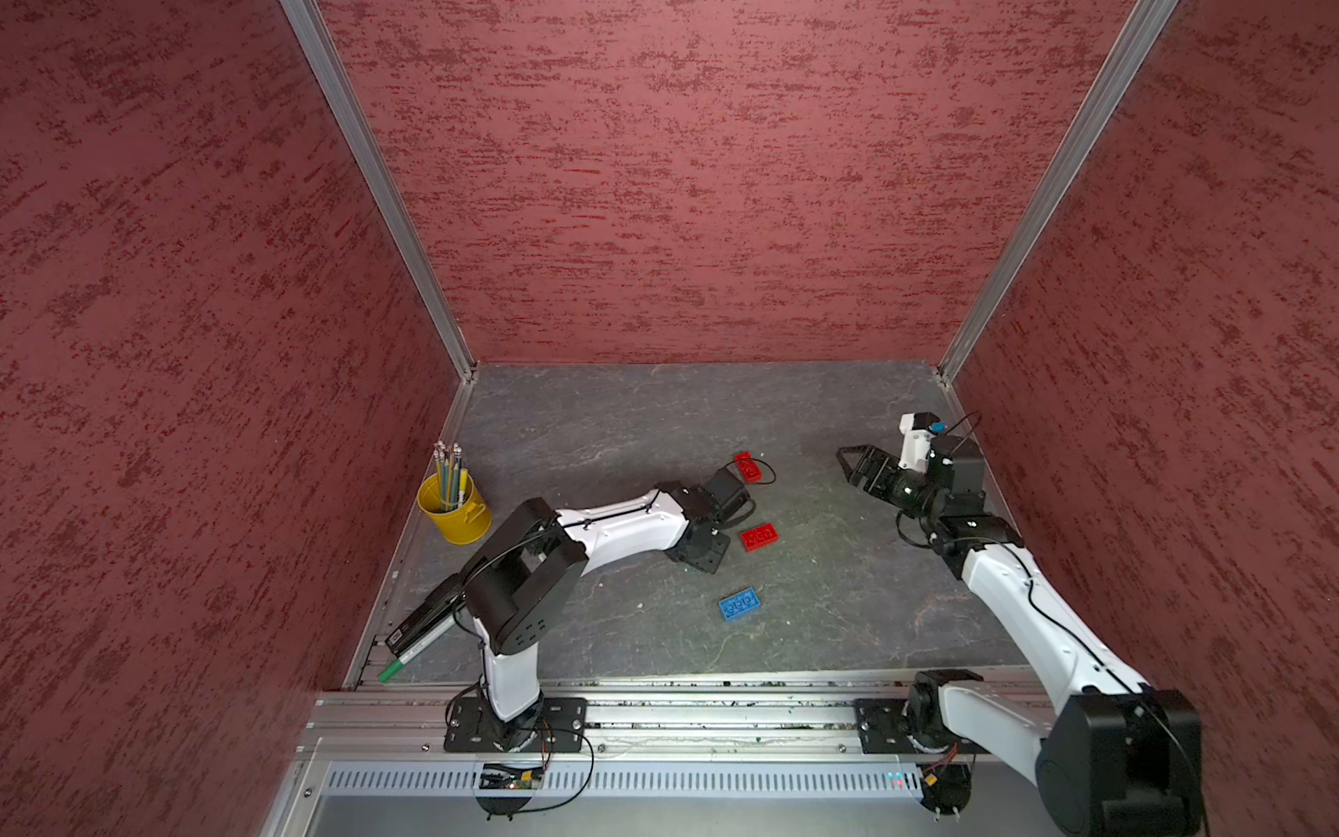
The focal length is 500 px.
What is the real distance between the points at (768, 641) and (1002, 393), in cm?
72.7
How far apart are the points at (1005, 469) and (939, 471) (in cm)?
54.5
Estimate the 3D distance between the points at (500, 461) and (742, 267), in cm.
64.9
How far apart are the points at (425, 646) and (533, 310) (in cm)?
69.4
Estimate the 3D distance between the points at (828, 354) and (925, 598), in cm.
59.1
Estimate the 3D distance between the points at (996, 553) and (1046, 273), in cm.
66.4
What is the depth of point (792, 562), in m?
0.925
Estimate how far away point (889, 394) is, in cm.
119.4
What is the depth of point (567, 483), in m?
1.031
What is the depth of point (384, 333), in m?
0.936
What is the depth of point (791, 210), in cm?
94.8
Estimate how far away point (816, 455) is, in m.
1.078
